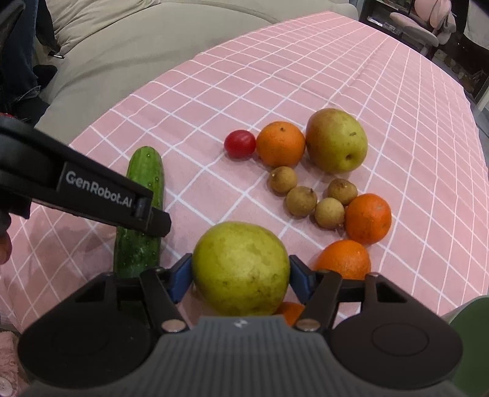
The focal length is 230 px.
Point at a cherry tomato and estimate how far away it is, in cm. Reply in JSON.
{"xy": [240, 143], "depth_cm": 21.2}
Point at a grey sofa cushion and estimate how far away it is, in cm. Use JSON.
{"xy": [128, 52], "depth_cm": 36.1}
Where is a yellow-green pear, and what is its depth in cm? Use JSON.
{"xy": [241, 269], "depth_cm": 10.5}
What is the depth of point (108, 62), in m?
0.344
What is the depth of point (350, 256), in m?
0.142
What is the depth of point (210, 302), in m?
0.109
